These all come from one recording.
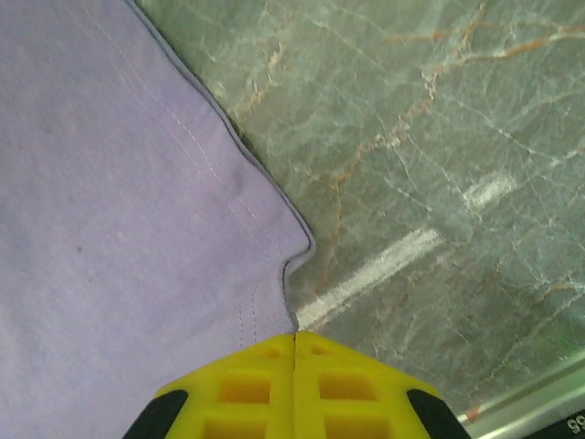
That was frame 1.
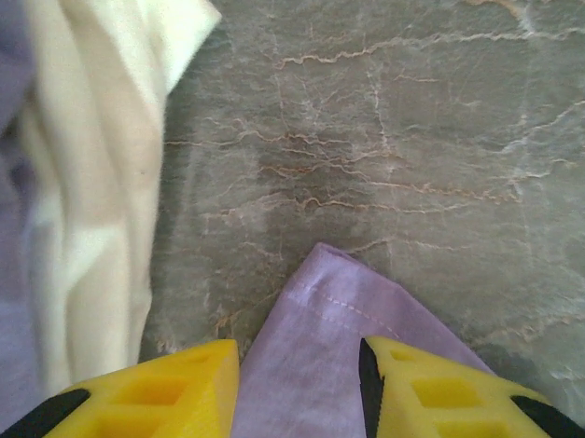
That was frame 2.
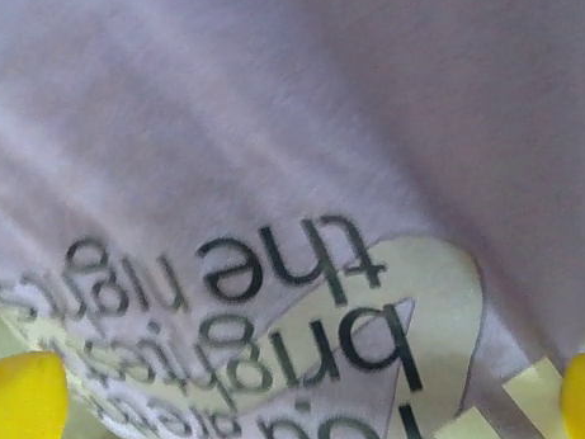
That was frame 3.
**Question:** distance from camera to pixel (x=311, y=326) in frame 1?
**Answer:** 16.7 cm

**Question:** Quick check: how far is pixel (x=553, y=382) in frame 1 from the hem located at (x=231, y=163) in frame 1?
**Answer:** 17.4 cm

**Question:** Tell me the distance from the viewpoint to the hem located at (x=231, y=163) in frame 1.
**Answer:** 14.7 cm

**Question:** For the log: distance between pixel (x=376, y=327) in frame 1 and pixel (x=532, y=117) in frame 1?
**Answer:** 10.5 cm

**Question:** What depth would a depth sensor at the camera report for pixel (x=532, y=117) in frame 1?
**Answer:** 12.8 cm

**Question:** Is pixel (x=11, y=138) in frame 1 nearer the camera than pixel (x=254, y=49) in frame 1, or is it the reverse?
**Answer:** Pixel (x=254, y=49) in frame 1

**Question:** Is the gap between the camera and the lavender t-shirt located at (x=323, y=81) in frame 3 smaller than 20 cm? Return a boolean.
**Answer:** True

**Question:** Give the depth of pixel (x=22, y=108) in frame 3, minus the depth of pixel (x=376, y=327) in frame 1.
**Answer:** -3.6 cm

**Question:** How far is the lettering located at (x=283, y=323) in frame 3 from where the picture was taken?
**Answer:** 11.8 cm

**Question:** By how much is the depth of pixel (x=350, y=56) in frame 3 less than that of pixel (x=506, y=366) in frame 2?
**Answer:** 2.2 cm

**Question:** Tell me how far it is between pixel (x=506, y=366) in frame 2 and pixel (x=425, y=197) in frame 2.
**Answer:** 6.1 cm

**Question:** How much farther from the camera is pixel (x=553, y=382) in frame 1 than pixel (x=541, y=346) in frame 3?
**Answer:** 5.7 cm

